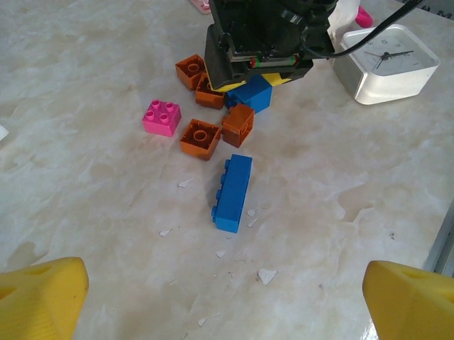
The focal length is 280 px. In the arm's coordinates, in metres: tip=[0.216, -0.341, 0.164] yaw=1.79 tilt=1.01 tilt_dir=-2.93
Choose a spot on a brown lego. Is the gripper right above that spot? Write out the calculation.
Brown lego: at (208, 98)
Where the gripper would land: (221, 313)
Error right in the image ≈ -0.016 m
Error up in the image ≈ 0.213 m
Image right, in the arm's axes = (cos(yaw), sin(yaw)) = (cos(1.79), sin(1.79)) = (-0.217, 0.976)
Image up, in the arm's axes = (-sin(yaw), cos(yaw)) = (-0.976, -0.217)
Move = error right × image right + error up × image up = -0.016 × (-0.217, 0.976) + 0.213 × (-0.976, -0.217) = (-0.204, -0.062) m
Target = tip + move = (0.216, -0.341) + (-0.204, -0.062) = (0.012, -0.403) m
Length of the move = √((-0.204)² + (-0.062)²) = 0.213 m
Lined up (within 0.02 m)? 0.213 ≥ 0.02, so no
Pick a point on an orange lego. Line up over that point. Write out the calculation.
Orange lego: at (199, 141)
Where the gripper would land: (221, 313)
Error right in the image ≈ -0.023 m
Error up in the image ≈ 0.151 m
Image right, in the arm's axes = (cos(yaw), sin(yaw)) = (cos(1.79), sin(1.79)) = (-0.217, 0.976)
Image up, in the arm's axes = (-sin(yaw), cos(yaw)) = (-0.976, -0.217)
Move = error right × image right + error up × image up = -0.023 × (-0.217, 0.976) + 0.151 × (-0.976, -0.217) = (-0.142, -0.055) m
Target = tip + move = (0.216, -0.341) + (-0.142, -0.055) = (0.074, -0.396) m
Length of the move = √((-0.142)² + (-0.055)²) = 0.152 m
Already lined up (within 0.02 m)? 0.152 ≥ 0.02, so no
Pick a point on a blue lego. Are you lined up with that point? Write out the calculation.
Blue lego: at (225, 214)
Where the gripper would land: (221, 313)
Error right in the image ≈ 0.003 m
Error up in the image ≈ 0.070 m
Image right, in the arm's axes = (cos(yaw), sin(yaw)) = (cos(1.79), sin(1.79)) = (-0.217, 0.976)
Image up, in the arm's axes = (-sin(yaw), cos(yaw)) = (-0.976, -0.217)
Move = error right × image right + error up × image up = 0.003 × (-0.217, 0.976) + 0.070 × (-0.976, -0.217) = (-0.069, -0.012) m
Target = tip + move = (0.216, -0.341) + (-0.069, -0.012) = (0.147, -0.353) m
Length of the move = √((-0.069)² + (-0.012)²) = 0.070 m
Lined up (within 0.02 m)? 0.070 ≥ 0.02, so no
